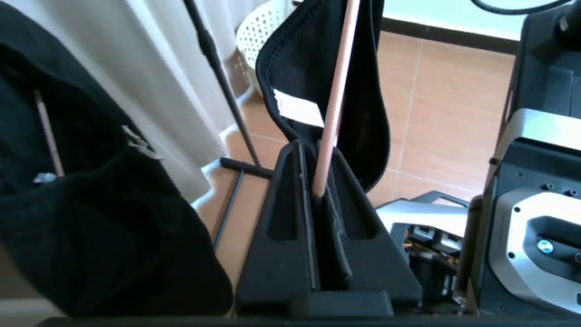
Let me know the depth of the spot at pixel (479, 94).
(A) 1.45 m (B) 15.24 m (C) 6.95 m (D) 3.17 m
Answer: A
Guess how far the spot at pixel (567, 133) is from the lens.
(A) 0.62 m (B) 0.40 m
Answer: B
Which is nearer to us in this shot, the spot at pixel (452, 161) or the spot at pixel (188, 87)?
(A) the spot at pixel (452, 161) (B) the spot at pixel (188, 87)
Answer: B
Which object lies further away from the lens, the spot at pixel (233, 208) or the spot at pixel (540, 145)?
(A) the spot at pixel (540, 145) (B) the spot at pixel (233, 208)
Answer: B
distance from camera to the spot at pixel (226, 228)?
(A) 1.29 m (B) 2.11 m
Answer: A
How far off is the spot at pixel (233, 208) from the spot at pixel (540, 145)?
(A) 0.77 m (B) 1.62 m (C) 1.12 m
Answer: C
